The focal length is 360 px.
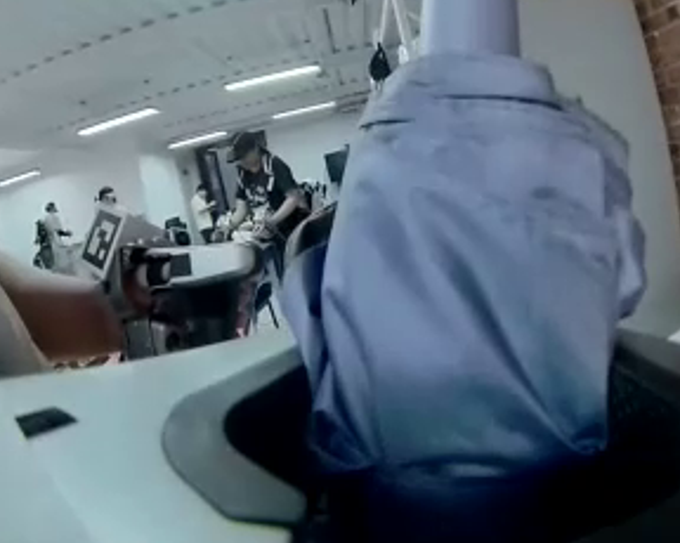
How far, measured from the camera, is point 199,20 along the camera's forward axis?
2747 mm

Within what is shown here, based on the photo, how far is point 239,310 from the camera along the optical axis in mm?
343

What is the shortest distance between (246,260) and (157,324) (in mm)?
118

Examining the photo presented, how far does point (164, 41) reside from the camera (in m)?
2.86

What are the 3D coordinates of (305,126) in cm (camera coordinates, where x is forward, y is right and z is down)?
(458.4, -52.6, -187.2)

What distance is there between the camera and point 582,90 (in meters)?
0.64

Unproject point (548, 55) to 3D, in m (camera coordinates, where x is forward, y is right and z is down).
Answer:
(0.621, 0.472, -0.490)

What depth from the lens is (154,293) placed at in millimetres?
340

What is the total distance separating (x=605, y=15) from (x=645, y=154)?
1.340 feet

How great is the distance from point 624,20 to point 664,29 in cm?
13.6

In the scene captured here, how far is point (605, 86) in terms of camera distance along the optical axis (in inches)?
24.85

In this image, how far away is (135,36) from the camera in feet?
9.33

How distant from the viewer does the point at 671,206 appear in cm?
71.5

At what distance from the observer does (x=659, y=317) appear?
0.81m

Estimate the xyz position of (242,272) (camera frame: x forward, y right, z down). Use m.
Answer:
(0.314, -0.081, 0.002)
